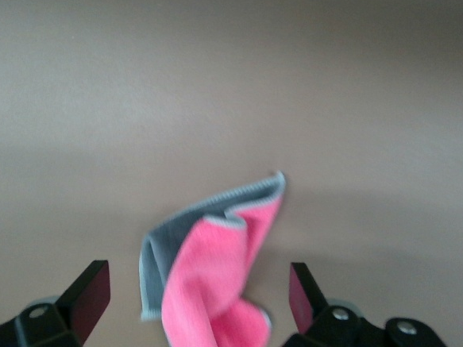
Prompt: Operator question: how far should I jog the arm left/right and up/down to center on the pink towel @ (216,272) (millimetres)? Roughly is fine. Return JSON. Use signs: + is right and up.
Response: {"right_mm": 6, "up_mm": -55}

